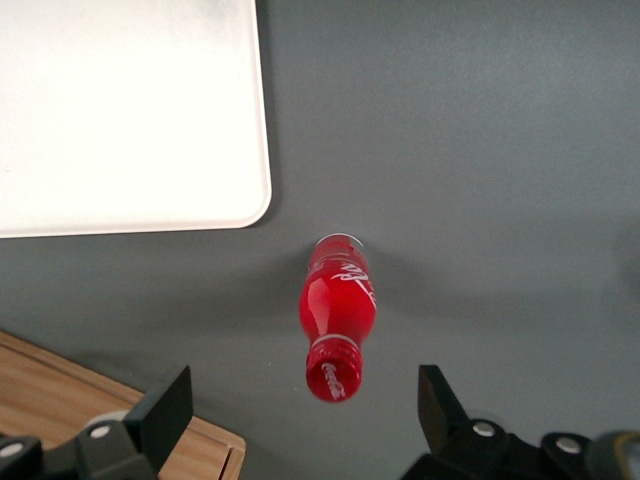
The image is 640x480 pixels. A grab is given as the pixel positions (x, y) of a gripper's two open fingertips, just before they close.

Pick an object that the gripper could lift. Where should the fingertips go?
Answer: [[294, 323], [379, 339]]

